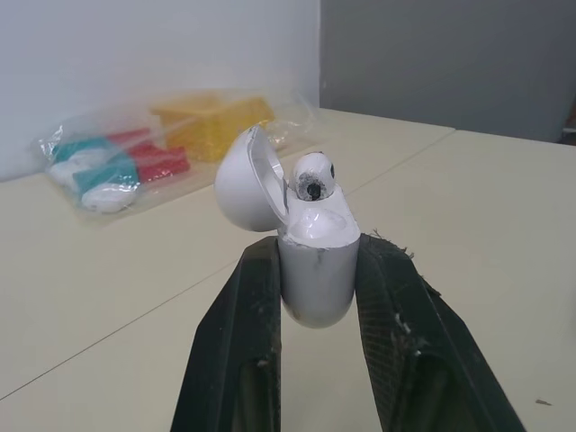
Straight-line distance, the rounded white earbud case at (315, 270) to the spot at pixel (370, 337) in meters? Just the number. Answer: 0.018
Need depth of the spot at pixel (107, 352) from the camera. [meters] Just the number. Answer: 0.220
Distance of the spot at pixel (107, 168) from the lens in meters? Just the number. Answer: 0.408
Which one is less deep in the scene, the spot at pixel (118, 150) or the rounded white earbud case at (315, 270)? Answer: rounded white earbud case at (315, 270)
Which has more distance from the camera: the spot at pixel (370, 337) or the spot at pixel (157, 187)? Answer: spot at pixel (157, 187)
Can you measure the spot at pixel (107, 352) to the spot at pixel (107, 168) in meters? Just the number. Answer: 0.254
